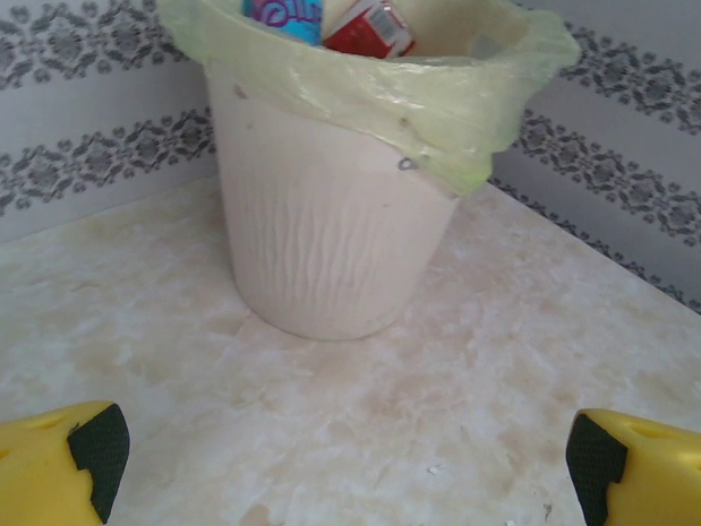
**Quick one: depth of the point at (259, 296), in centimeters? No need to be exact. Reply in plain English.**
Along the camera's viewing axis, the point at (259, 296) is 45 cm out.

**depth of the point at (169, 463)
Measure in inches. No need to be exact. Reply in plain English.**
Along the camera's viewing axis, the point at (169, 463) is 14 in out.

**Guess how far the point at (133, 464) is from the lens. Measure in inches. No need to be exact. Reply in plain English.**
In this image, the depth of the point at (133, 464) is roughly 14 in.

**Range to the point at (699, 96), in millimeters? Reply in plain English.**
Seen from the camera, the point at (699, 96) lies at a depth of 559 mm.

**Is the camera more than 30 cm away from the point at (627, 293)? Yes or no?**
Yes.

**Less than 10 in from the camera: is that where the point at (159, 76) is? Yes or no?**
No.

